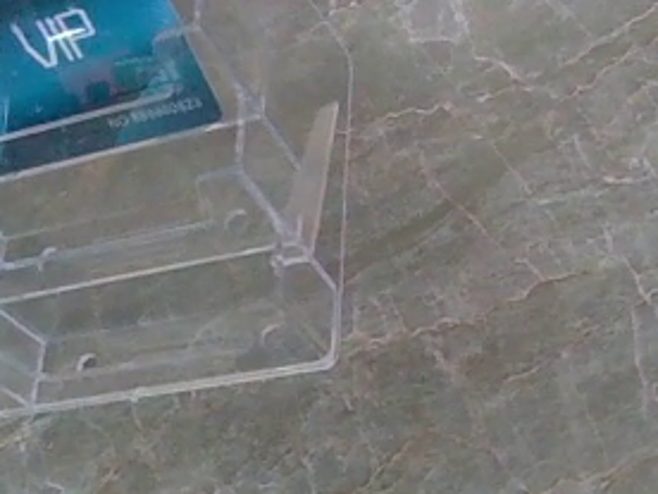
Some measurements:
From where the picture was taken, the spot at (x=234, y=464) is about 9.9 inches away.
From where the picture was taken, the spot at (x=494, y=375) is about 8.9 inches away.
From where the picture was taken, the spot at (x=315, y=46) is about 12.0 inches away.
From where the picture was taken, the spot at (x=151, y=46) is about 9.2 inches away.
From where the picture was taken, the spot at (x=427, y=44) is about 11.2 inches away.
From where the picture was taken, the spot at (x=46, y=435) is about 11.2 inches away.
